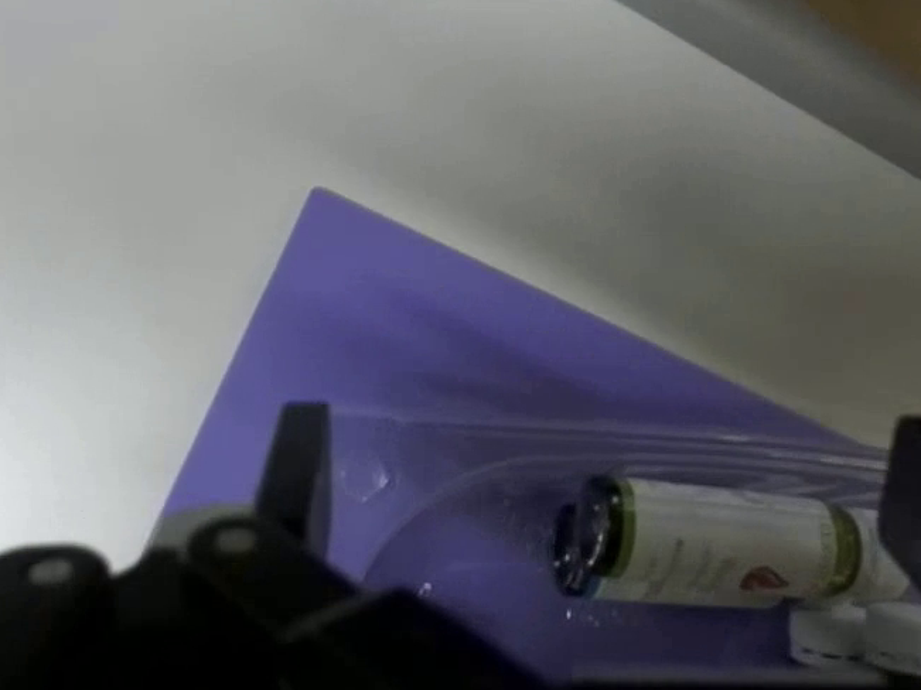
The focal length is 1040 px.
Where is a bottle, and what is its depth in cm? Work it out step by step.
Pixel: (661, 542)
Edge pixels: (727, 606), (736, 491)
Span in pixels = sqrt((736 - 727)**2 + (606 - 491)**2) = 115 px
Real span ~ 2.9 cm
Depth = focal length * real span / span in pixels = 1040 * 2.9 / 115 = 26.2 cm
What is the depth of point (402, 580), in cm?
27.3
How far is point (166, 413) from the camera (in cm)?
26.5
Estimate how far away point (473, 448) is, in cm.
27.8
